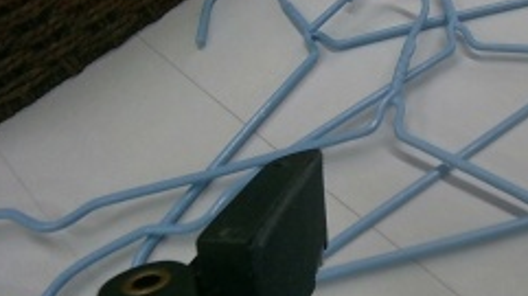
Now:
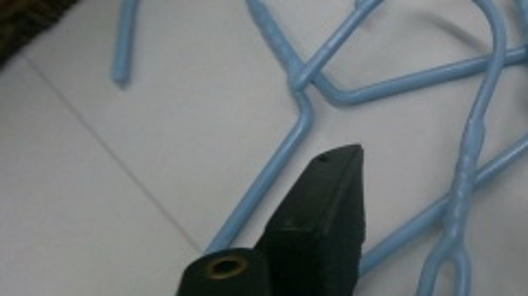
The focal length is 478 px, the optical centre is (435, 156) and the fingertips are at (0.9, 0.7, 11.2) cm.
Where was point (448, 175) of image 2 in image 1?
[391, 75]
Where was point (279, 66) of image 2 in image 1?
[299, 33]
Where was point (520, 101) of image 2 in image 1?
[439, 42]
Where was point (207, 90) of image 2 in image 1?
[253, 47]
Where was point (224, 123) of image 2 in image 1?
[263, 63]
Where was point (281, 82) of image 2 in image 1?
[300, 41]
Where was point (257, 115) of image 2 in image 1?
[283, 58]
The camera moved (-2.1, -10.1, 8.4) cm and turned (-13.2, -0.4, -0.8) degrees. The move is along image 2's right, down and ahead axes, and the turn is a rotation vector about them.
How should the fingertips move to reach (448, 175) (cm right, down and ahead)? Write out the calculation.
In image 1: (391, 75)
Lens distortion: small
With the camera's turn undone = (391, 75) rotated by (13.2, 0.4, 0.8) degrees = (393, -46)
Parallax in y = -46 - 175 = -221 px
Pixels from centre = -46 - 156 = -202 px
Depth = (focal length * move down - pixels from centre * move ahead) / parallax = (478 * (-10.1) - (-202) * 8.4) / (-221) = (-4827.8 - (-1696.8)) / (-221) = -3131 / (-221) = 14.2 cm
Right of the camera = (x - centre x) * depth / focal length = (448 - 435) * 14.2 / 478 = 0.4 cm
Down from the camera = (y - centre y) * depth / focal length = (175 - 156) * 14.2 / 478 = 0.6 cm
Offset = (right, down, depth) - fingertips = (0.4, 0.6, 14.2) - (0.9, 0.7, 11.2) = (-0.5, -0.1, 3.0) cm
Would the fingertips close on that exact spot? no
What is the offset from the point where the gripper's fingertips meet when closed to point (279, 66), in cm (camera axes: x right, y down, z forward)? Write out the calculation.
In image 1: (299, 33)
Lens distortion: small
With the camera's turn undone = (299, 33) rotated by (13.2, 0.4, 0.8) degrees = (293, -96)
Parallax in y = -96 - 66 = -162 px
Pixels from centre = -96 - 156 = -252 px
Depth = (focal length * move down - pixels from centre * move ahead) / parallax = (478 * (-10.1) - (-252) * 8.4) / (-162) = (-4827.8 - (-2116.8)) / (-162) = -2711 / (-162) = 16.7 cm
Right of the camera = (x - centre x) * depth / focal length = (279 - 435) * 16.7 / 478 = -5.5 cm
Down from the camera = (y - centre y) * depth / focal length = (66 - 156) * 16.7 / 478 = -3.1 cm
Offset = (right, down, depth) - fingertips = (-5.5, -3.1, 16.7) - (0.9, 0.7, 11.2) = (-6.4, -3.8, 5.5) cm
Would the fingertips close on that exact spot? no
